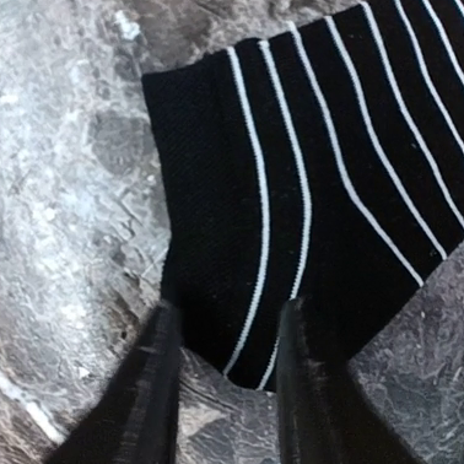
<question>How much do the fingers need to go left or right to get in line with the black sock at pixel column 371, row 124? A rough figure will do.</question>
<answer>right 4 centimeters</answer>
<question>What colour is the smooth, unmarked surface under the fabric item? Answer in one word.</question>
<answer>Grey, but it's mottled and scratched rather than smooth and unmarked.</answer>
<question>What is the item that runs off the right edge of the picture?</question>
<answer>A striped sock</answer>
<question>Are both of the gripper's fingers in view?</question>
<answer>Yes, both are visible</answer>
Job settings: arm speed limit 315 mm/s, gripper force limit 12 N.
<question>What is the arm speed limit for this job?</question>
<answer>315 mm/s</answer>
